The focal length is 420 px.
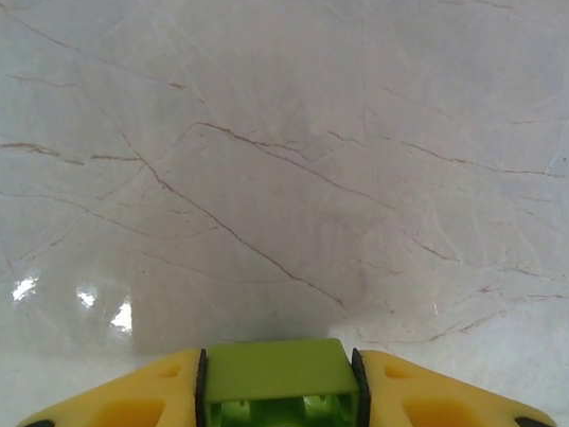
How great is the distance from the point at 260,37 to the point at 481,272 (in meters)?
0.079

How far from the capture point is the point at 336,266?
0.102 metres

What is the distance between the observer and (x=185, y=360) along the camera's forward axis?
8.3 cm

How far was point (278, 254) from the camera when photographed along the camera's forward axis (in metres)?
0.099

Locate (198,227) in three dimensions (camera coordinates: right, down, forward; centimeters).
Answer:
(-2.0, 0.3, 9.5)

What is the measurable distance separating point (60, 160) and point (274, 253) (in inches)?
2.01

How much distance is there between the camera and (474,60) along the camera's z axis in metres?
0.094

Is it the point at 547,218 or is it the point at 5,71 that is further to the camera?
the point at 547,218

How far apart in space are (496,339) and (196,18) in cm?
11.0

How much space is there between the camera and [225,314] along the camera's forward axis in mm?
101

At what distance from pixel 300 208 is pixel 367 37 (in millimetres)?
40

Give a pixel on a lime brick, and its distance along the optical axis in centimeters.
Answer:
(281, 371), 8.1 centimeters

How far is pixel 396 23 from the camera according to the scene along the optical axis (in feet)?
0.295

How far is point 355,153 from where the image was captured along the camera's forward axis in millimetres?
96

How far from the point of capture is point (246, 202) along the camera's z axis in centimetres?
9.5

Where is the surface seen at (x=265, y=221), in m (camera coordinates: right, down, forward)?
(-0.004, 0.002, 0.096)

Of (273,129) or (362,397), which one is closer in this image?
(362,397)
